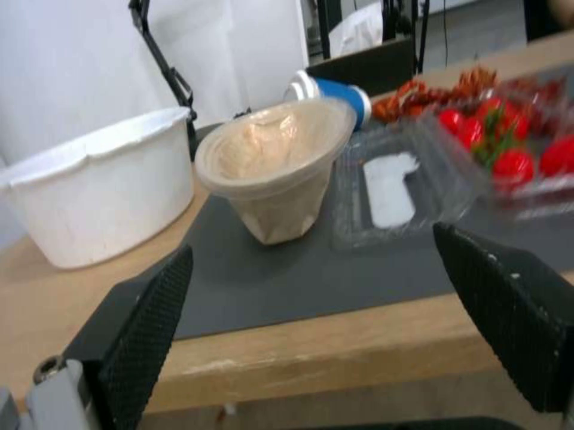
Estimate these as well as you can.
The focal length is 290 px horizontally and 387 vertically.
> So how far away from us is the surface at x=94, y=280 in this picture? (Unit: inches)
~12.0 in.
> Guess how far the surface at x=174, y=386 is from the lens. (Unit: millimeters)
~181 mm.
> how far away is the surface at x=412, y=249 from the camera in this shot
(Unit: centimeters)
~21.2 cm.
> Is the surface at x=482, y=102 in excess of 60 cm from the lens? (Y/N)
N.
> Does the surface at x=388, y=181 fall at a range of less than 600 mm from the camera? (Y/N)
Y.
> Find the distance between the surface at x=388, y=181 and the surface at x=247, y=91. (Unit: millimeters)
~526 mm.
